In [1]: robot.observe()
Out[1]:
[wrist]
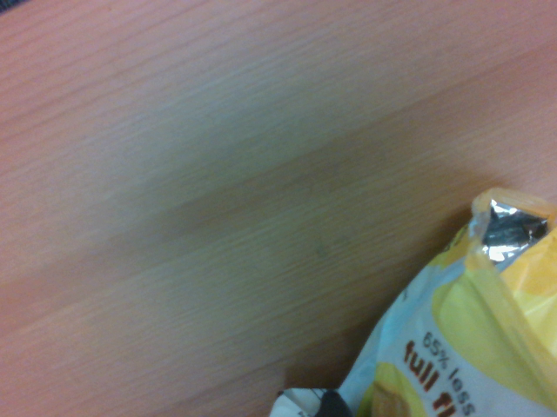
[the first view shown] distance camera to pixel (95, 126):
4.8 in.
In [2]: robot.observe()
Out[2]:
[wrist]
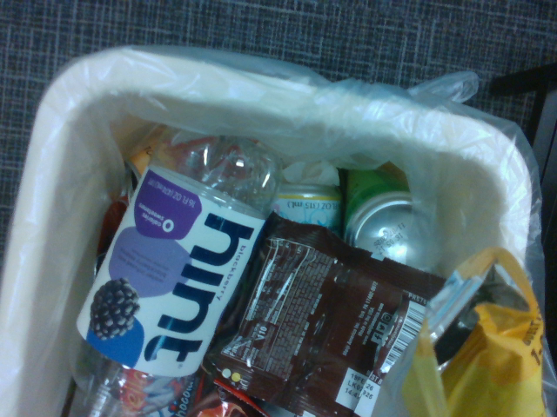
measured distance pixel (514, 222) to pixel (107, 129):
7.1 in.
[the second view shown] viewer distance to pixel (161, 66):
7.9 in.
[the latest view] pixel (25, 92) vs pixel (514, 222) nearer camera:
Pixel (514, 222).
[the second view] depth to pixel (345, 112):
8.4 in.
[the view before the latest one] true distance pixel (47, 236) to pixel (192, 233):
1.3 in.
